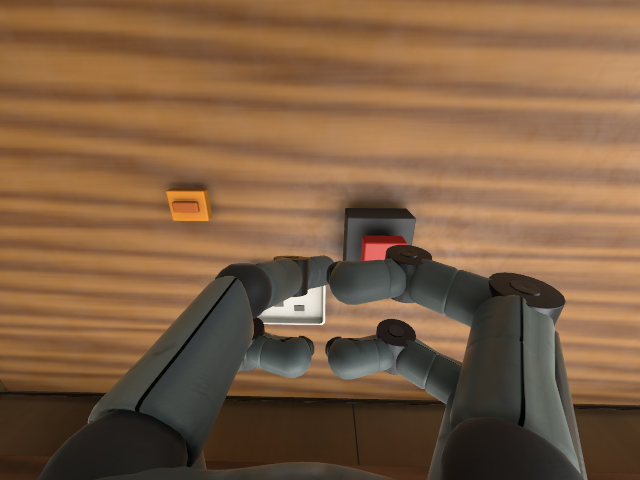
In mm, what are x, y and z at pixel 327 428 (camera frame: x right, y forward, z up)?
(19, 638, -472)

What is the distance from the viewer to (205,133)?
0.375 meters

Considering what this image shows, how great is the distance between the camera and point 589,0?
30.5 cm

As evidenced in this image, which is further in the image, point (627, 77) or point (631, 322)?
point (631, 322)

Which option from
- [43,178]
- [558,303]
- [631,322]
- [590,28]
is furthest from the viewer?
[631,322]

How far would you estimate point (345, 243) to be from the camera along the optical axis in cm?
39.8

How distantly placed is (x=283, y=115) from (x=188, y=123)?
0.139 metres

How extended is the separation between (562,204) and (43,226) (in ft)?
2.843

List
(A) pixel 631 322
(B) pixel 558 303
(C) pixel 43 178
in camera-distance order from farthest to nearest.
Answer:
(A) pixel 631 322
(C) pixel 43 178
(B) pixel 558 303

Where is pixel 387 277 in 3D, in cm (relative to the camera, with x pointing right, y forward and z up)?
(2.3, 8.5, -1.3)

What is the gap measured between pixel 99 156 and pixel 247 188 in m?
0.228

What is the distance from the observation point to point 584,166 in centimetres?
38.2

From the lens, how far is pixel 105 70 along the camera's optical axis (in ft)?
1.133

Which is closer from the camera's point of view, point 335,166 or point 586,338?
point 335,166

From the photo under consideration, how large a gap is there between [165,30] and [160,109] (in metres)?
0.095

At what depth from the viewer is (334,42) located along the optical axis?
1.074 ft

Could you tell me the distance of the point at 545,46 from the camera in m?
0.324

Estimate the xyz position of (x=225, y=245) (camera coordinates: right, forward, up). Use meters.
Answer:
(-0.166, 0.448, -0.010)

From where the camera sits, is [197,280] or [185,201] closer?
[185,201]

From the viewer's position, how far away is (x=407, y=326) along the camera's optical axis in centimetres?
11.0

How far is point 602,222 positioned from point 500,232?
0.160 metres

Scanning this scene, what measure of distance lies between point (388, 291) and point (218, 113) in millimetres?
380

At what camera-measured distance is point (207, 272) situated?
47.2 centimetres
